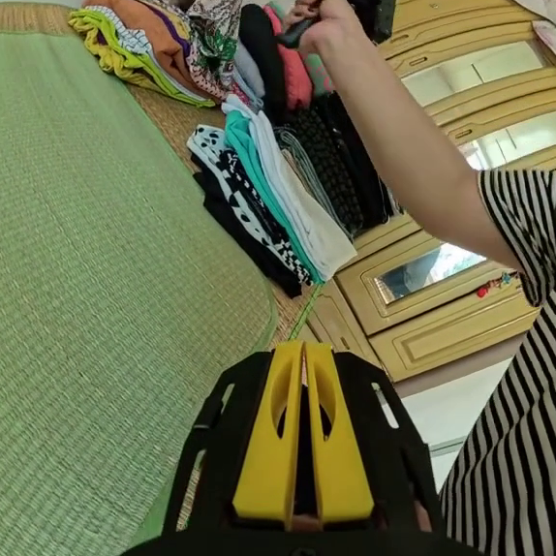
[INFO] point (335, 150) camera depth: 69 centimeters
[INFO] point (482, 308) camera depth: 116 centimeters
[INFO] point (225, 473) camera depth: 6 centimeters
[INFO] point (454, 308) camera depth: 122 centimeters
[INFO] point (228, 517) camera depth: 5 centimeters
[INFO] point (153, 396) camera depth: 20 centimeters
